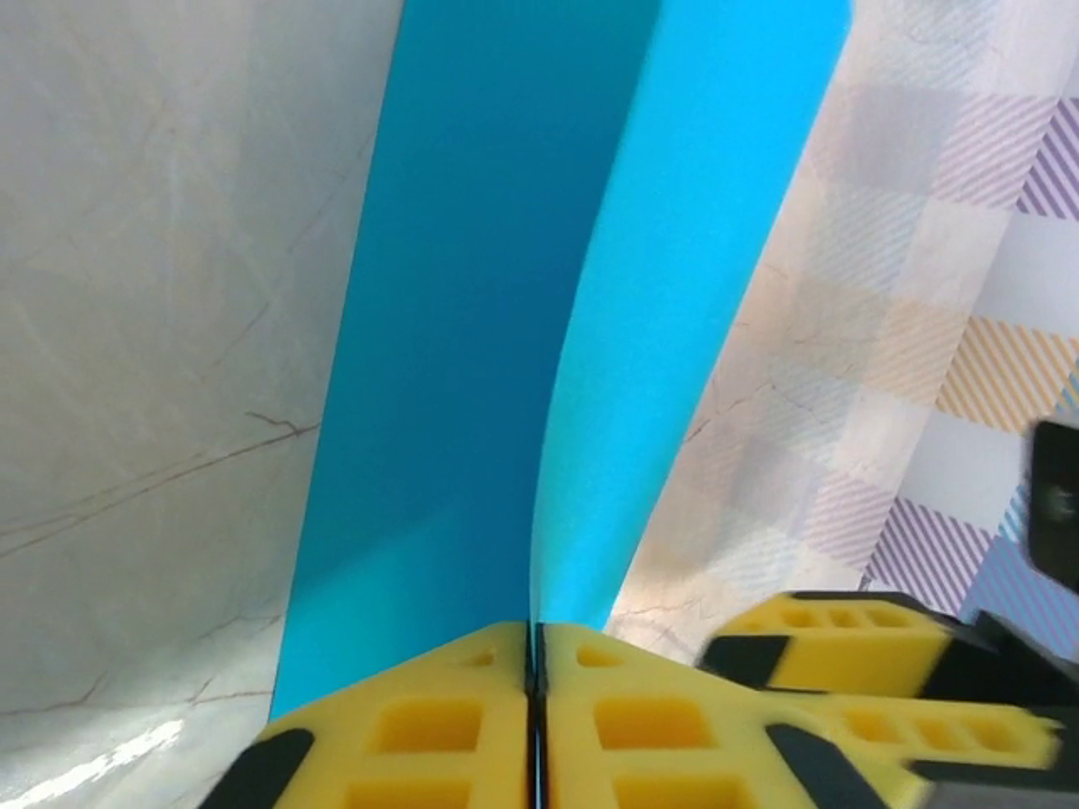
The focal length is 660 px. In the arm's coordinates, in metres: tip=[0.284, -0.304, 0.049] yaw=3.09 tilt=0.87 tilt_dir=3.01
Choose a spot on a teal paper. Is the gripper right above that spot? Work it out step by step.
Teal paper: at (511, 93)
Going straight down, the gripper lands at: (395, 561)
Gap right in the image ≈ 0.012 m
Gap up in the image ≈ 0.071 m
Image right, in the arm's axes = (cos(yaw), sin(yaw)) = (cos(3.09), sin(3.09)) = (-0.999, 0.052)
Image up, in the arm's axes = (-sin(yaw), cos(yaw)) = (-0.052, -0.999)
Move = gap right * image right + gap up * image up = 0.012 * (-0.999, 0.052) + 0.071 * (-0.052, -0.999) = (-0.016, -0.070) m
Target = tip + move = (0.284, -0.304) + (-0.016, -0.070) = (0.268, -0.374) m
Length of the move = sqrt((-0.016)^2 + (-0.070)^2) = 0.072 m
Lined up (within 0.02 m)? 0.072 >= 0.02, so no
